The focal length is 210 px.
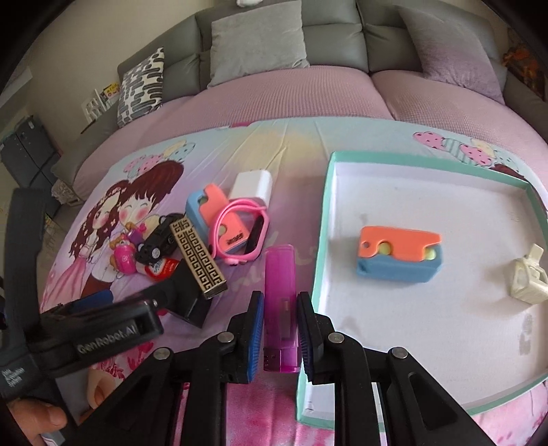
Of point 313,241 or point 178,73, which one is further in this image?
point 178,73

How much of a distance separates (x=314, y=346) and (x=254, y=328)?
0.026 m

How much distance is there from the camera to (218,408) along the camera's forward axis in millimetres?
43

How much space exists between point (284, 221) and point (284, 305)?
0.109m

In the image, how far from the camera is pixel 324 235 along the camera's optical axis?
15.8 centimetres

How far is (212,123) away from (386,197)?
414 mm

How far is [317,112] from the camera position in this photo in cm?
34.7

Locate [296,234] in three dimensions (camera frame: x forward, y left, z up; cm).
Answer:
(19.6, -1.8, 0.8)

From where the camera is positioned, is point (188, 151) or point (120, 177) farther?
point (120, 177)

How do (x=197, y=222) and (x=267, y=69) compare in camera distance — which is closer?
(x=197, y=222)

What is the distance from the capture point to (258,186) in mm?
208

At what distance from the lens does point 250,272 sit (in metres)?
0.187

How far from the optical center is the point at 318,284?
14.1cm

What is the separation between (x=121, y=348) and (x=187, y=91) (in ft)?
3.879

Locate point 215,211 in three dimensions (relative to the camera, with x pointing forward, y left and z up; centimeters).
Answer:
(18.9, 5.8, 2.9)

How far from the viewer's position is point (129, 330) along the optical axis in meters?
0.079

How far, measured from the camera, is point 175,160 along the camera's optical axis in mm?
331

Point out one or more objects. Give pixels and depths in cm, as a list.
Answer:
- teal tray (325,219): 16.4 cm
- purple lighter (281,274): 12.5 cm
- cartoon cloth (291,151): 26.3 cm
